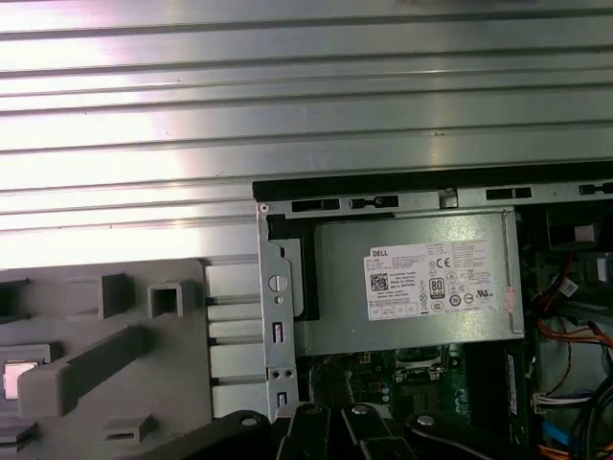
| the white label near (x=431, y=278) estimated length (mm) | 76 |
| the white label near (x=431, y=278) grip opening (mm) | 41 |
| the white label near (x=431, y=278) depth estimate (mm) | 224 |
